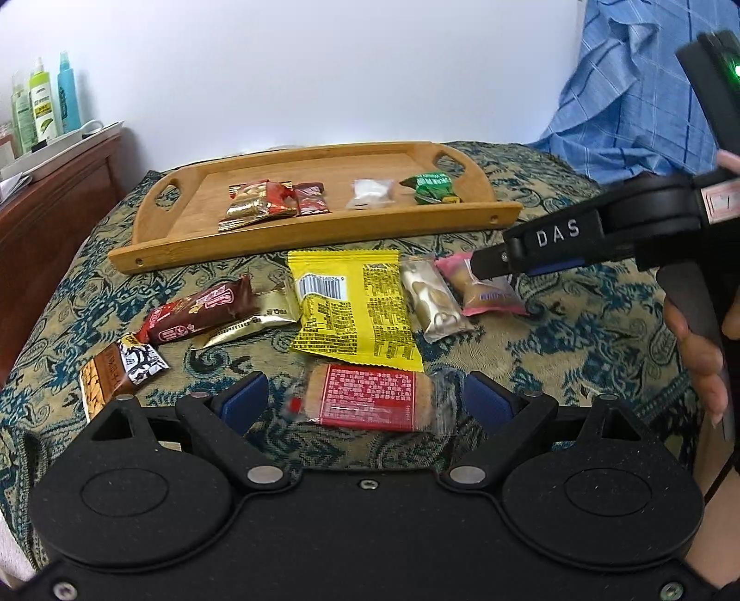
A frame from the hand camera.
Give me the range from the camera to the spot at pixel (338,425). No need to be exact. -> 6 inches or so.
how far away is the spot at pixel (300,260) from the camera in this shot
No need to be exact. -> I'd say 9 inches.
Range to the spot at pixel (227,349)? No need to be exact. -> I'd estimate 8 inches.
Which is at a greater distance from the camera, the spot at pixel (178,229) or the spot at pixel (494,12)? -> I'd go with the spot at pixel (494,12).
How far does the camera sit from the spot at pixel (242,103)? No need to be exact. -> That's 22 inches.
